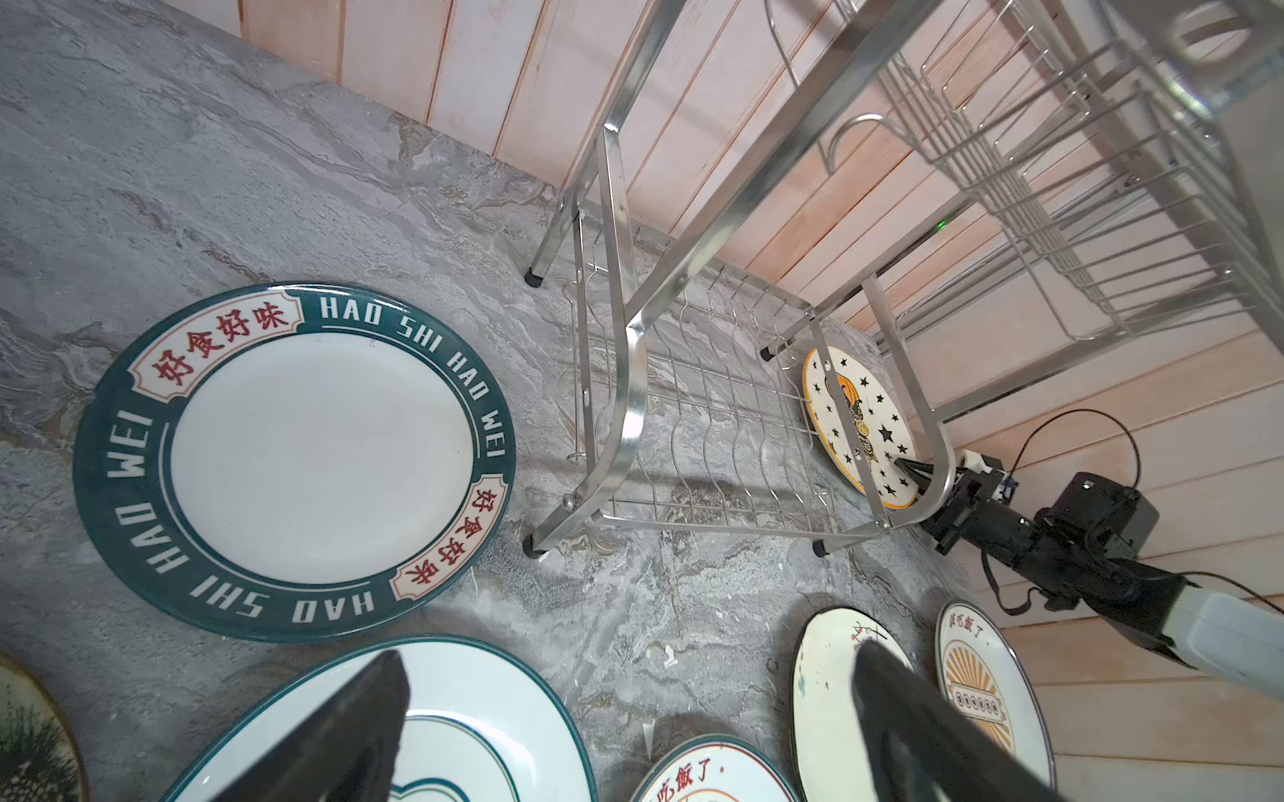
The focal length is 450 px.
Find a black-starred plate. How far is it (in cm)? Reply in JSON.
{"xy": [885, 444], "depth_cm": 60.2}
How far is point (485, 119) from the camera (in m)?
0.429
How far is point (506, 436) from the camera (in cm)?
30.5
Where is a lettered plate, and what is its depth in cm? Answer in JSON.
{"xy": [296, 460], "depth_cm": 25.1}
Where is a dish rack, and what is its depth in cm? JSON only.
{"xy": [1143, 246], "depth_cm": 55.9}
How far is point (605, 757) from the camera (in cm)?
27.5
